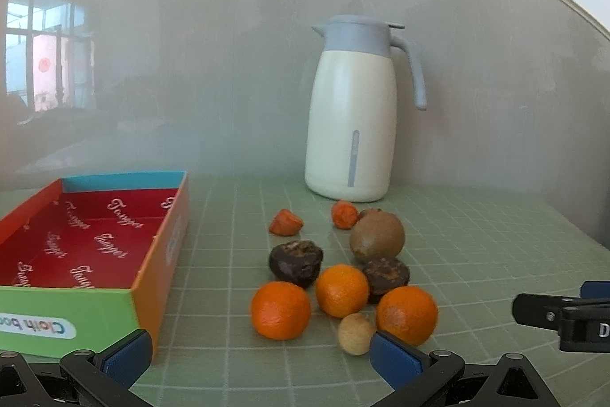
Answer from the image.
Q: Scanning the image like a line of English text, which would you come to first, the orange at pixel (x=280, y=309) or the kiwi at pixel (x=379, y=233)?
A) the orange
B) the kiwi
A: A
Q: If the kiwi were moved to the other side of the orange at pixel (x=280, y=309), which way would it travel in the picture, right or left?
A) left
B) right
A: A
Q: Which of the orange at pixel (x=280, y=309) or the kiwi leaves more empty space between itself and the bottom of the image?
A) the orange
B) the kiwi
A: B
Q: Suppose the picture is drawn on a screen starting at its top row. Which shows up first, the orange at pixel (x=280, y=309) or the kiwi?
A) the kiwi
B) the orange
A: A
